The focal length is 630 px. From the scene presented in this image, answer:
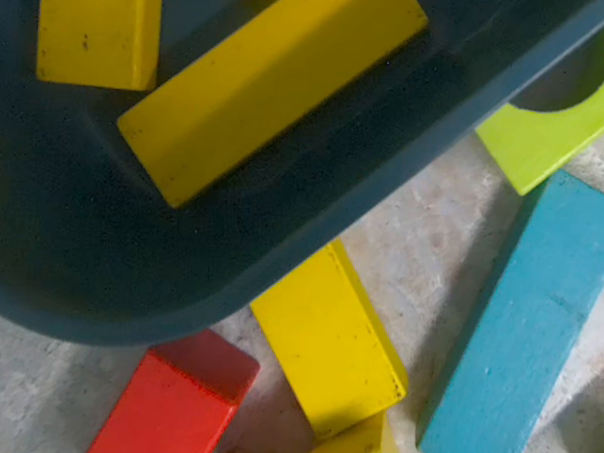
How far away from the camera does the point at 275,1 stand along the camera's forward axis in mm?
190

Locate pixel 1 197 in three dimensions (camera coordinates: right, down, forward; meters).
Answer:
(-0.072, -0.008, 0.174)

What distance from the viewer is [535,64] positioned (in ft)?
0.400

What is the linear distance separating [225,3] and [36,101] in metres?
0.062

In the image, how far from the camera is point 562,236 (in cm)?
17.6

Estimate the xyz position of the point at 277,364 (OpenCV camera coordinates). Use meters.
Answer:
(-0.005, 0.040, 0.214)

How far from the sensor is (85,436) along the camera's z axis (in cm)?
23.0

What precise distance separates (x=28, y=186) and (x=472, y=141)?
124mm

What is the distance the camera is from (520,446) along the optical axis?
0.623 ft

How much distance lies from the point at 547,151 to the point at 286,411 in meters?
0.114

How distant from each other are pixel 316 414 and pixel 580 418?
84mm

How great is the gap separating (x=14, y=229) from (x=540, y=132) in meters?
0.133

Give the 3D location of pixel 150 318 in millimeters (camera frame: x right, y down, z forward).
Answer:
(-31, 17, 149)

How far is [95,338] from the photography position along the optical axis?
0.152 m

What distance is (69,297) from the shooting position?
16.0cm

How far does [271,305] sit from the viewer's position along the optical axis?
195mm

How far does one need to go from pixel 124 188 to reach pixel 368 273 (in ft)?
0.255

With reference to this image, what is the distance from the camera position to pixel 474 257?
7.72 inches
